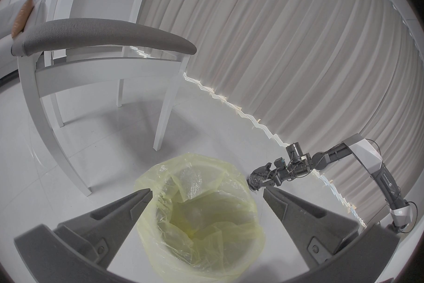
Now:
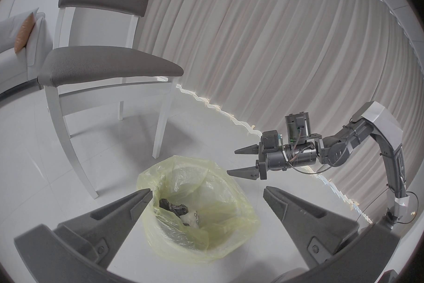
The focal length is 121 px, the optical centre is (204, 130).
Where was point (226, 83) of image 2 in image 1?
[233, 73]
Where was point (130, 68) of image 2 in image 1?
[131, 34]
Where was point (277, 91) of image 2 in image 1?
[287, 85]
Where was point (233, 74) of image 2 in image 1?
[242, 65]
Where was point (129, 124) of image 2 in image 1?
[129, 111]
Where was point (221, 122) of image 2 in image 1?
[227, 113]
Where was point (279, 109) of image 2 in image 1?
[287, 105]
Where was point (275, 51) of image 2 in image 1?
[288, 44]
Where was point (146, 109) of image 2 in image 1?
[148, 96]
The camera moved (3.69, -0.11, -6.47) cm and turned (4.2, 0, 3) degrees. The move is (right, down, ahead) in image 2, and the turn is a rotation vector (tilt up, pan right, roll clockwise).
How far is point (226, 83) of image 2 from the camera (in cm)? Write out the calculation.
In image 1: (233, 73)
Lens distortion: small
With the camera's turn undone = (233, 73) rotated by (-4.2, 0, -3) degrees = (229, 82)
Parallax in x = 229 - 226 = 3 px, too small to triangulate
Estimated depth ≈ 129.6 cm
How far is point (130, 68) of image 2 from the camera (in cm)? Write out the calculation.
In image 1: (131, 34)
Lens distortion: too large to triangulate
Estimated depth ≈ 21.1 cm
